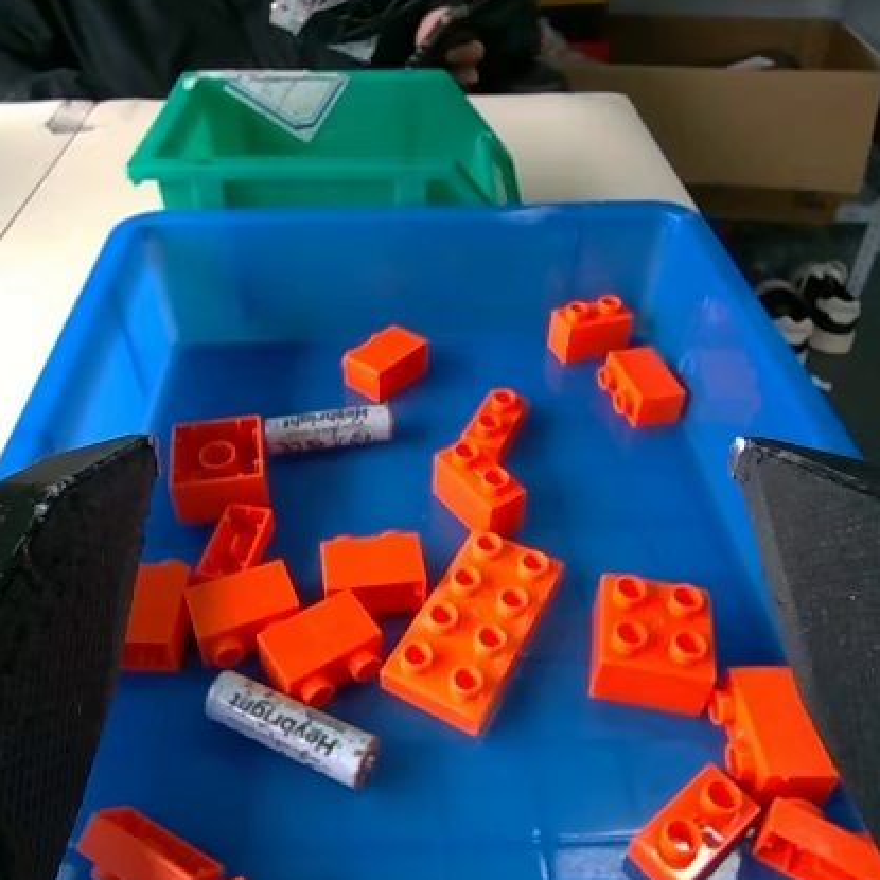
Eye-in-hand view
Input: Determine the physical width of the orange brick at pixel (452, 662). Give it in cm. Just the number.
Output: 2.9
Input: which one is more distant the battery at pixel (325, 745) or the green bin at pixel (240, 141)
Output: green bin
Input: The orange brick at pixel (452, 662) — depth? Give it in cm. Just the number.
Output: 22.4
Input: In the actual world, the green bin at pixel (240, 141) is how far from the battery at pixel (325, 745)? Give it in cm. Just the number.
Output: 32.9
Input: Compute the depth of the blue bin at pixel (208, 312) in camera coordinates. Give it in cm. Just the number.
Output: 35.1
